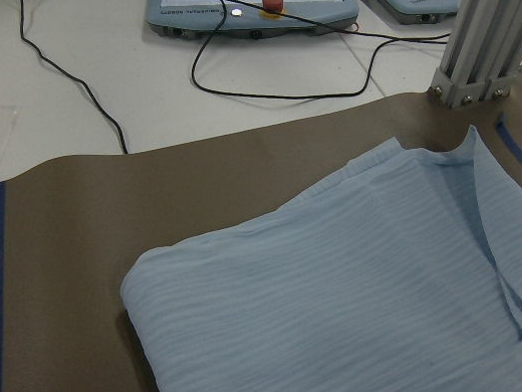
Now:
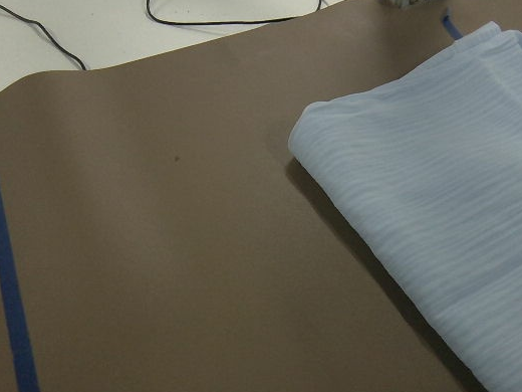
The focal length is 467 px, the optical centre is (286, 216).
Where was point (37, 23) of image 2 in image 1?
[82, 82]
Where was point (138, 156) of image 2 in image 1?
hidden
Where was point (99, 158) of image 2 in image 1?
[111, 258]
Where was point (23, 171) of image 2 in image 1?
[31, 265]
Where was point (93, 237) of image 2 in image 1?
[89, 355]
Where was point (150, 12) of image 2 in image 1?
[194, 79]
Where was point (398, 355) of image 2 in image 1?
out of view
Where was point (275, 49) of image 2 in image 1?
[312, 146]
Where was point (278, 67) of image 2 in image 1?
[313, 167]
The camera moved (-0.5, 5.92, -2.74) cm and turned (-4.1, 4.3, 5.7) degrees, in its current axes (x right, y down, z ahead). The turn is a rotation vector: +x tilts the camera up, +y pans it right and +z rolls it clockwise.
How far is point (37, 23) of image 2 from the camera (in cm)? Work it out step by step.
In image 1: (82, 82)
Lens distortion: small
Corrected for the turn = (82, 82) rotated by (4.1, -4.3, -5.7) degrees = (19, 63)
Disparity in y = 63 - 23 = 40 px
Pixels from centre = 63 - 216 = -153 px
Depth = (focal length * move down - pixels from centre * move ahead) / disparity = (467 * 5.92 - (-153) * (-2.74)) / 40 = (2764.64 - 419.22) / 40 = 2345.42 / 40 = 58.6 cm
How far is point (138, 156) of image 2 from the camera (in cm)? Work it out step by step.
In image 1: hidden, so can't triangulate
Depth by eye ~ 33.1 cm
